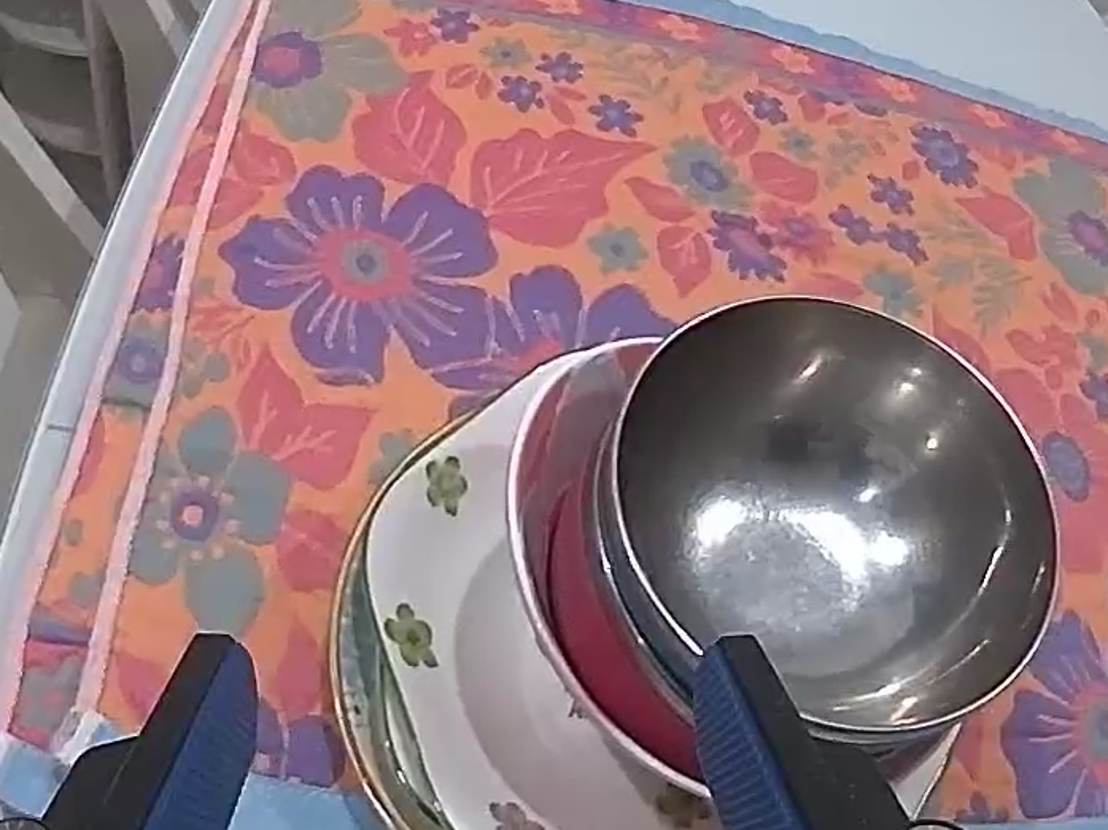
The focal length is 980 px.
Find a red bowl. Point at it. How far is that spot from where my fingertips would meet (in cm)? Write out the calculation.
Where the fingertips would meet: pixel (465, 660), depth ≈ 13.1 cm
Red bowl: pixel (587, 632), depth ≈ 21.5 cm
Ahead = object depth - fingertip depth = 21.5 - 13.1 = 8.4 cm
Right of the fingertips ≈ 2.7 cm
Down from the fingertips ≈ 1.6 cm
Total distance = √(ahead² + right² + down²) = √(8.4² + 2.7² + 1.6²) = 9.0 cm
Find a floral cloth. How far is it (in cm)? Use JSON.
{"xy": [437, 178], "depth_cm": 43.9}
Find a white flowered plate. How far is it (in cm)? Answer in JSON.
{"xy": [534, 783], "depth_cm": 26.1}
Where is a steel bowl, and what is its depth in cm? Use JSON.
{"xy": [825, 487], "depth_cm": 24.6}
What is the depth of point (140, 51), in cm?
59.7
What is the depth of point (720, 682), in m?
0.110
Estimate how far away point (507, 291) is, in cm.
40.6
